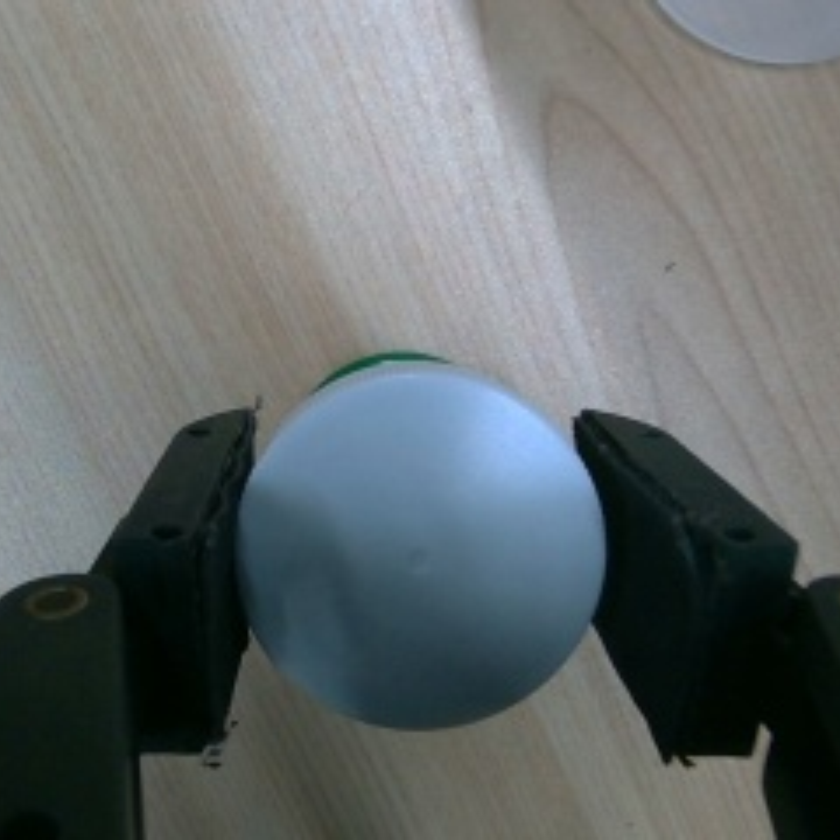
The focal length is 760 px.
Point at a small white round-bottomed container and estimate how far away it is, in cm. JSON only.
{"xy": [418, 544], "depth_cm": 7.8}
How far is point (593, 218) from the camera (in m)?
0.127
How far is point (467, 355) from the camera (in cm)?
13.1
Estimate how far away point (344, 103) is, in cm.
12.6
